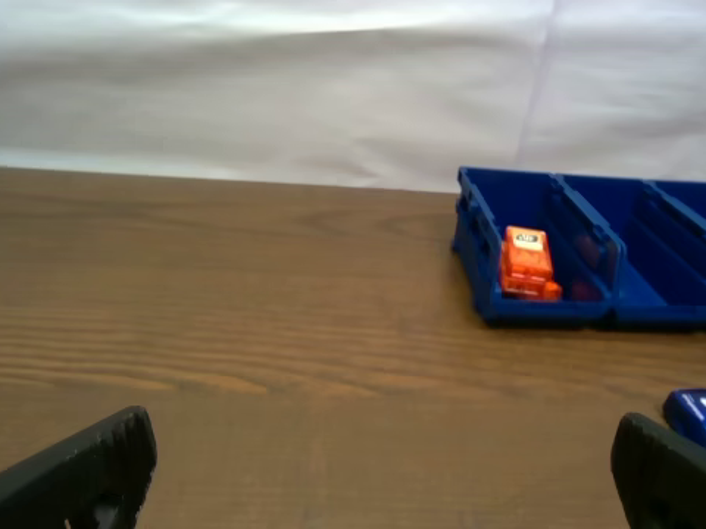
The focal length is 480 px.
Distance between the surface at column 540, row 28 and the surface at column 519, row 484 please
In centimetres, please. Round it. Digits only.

47

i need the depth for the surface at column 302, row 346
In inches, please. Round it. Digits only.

14

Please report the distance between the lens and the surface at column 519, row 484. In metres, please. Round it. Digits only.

0.27

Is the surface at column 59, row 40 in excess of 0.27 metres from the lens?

yes

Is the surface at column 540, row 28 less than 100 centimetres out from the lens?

yes

